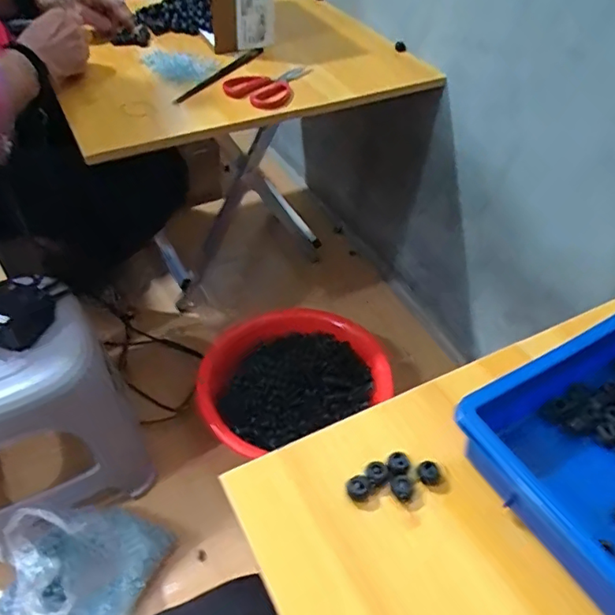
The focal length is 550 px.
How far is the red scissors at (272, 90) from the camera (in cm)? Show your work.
Edges: (222, 85), (311, 71)
Physical span across the view ≈ 14.2 cm
Apparent span = √((311 − 222)² + (85 − 71)²) = 90 px
Distance from the camera = focal length × physical span / apparent span = 550 × 14.2 / 90 = 86.8 cm
